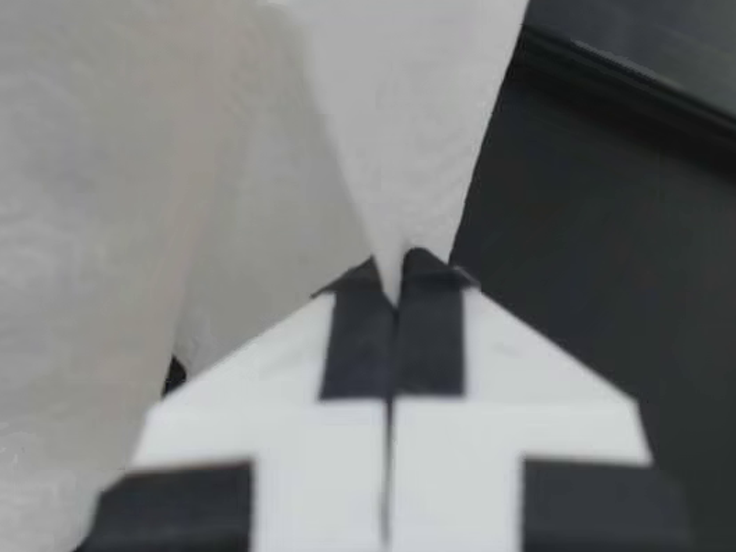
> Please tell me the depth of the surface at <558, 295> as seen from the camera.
Around 18.3 in.
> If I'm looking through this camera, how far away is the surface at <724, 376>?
Around 18.2 in.
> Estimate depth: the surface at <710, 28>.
Around 23.7 in.
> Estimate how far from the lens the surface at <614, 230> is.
Around 20.3 in.
